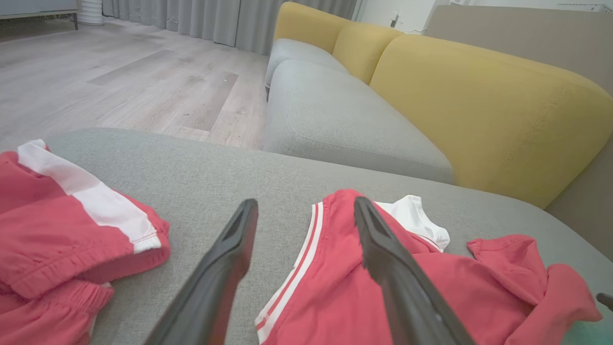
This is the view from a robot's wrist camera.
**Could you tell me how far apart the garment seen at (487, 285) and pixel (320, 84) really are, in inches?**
38.6in

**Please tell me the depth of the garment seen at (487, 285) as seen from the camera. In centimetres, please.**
23.6cm

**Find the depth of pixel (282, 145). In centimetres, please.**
67.4cm

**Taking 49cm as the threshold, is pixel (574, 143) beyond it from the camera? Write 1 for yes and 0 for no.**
1

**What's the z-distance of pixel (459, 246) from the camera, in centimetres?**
33.6cm

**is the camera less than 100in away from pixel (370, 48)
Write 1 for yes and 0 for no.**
1

